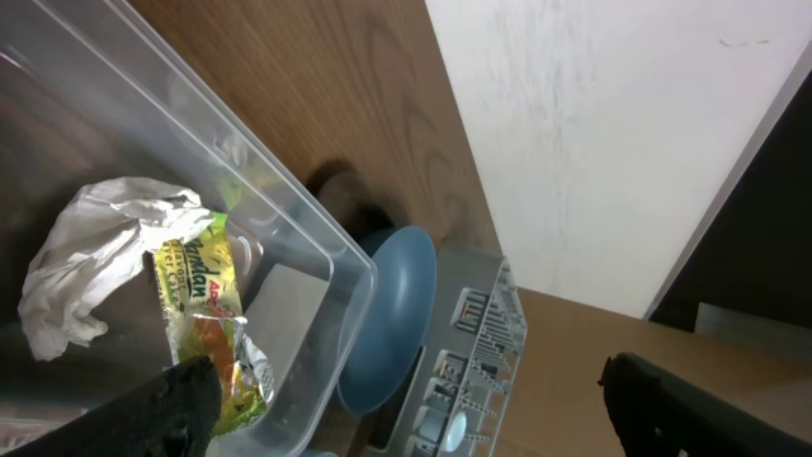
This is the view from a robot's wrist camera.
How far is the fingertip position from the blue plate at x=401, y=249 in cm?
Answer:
38.3 cm
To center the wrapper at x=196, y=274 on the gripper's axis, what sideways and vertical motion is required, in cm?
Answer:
left: 12.4 cm, down: 5.7 cm
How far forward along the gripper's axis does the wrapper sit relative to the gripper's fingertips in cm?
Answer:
13.2 cm
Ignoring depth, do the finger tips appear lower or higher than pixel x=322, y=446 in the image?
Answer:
higher
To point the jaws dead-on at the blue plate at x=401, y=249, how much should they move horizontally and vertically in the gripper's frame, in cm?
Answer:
left: 0.9 cm, down: 15.9 cm
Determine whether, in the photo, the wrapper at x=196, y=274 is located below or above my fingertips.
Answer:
above
